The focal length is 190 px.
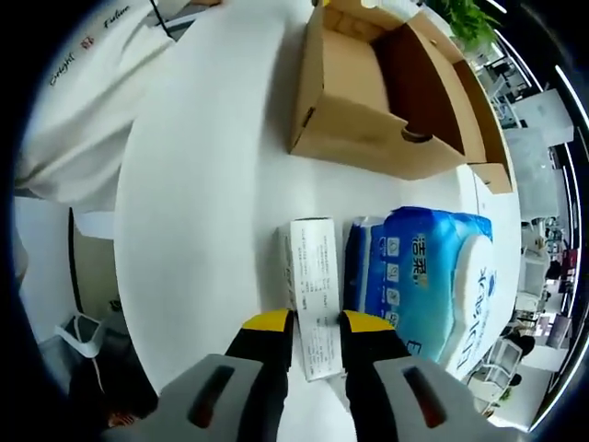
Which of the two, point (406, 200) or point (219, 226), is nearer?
point (219, 226)

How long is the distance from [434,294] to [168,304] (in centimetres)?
21.0

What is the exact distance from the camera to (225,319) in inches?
5.91

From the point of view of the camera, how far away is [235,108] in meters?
0.163

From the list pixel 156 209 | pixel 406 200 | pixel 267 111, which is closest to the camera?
pixel 156 209

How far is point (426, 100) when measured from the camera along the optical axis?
17.3 cm

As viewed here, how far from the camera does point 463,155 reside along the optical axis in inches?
5.39

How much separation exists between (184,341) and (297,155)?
0.707 ft

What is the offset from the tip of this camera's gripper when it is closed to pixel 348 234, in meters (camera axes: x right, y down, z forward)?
(0.027, -0.046, 0.063)

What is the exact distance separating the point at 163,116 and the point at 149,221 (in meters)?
0.113

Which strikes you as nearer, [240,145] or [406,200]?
[240,145]

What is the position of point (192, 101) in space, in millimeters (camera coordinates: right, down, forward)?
(-125, -132, 148)

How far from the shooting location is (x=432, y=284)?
9.0cm

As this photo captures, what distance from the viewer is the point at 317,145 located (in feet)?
0.510

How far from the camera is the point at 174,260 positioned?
14.0 centimetres

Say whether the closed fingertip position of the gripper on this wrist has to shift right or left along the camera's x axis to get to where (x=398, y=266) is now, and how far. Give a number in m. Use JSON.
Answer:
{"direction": "right", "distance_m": 0.048}

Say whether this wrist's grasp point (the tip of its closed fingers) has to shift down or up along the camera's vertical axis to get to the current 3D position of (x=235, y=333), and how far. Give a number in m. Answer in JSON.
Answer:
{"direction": "down", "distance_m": 0.047}

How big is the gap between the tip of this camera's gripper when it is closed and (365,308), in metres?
0.049

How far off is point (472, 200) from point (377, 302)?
32.7cm

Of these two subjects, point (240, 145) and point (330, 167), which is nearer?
point (240, 145)

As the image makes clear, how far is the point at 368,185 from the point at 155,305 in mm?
254

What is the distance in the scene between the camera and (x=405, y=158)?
0.161 m

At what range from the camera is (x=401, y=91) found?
0.682ft

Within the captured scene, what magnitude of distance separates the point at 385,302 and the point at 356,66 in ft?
0.995

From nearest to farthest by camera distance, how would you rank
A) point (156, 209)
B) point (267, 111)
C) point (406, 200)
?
1. point (156, 209)
2. point (267, 111)
3. point (406, 200)

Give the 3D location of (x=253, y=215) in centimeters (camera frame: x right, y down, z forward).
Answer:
(-4.9, -0.8, 16.5)

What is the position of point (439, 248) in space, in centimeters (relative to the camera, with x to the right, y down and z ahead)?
(7.0, 1.3, 8.8)
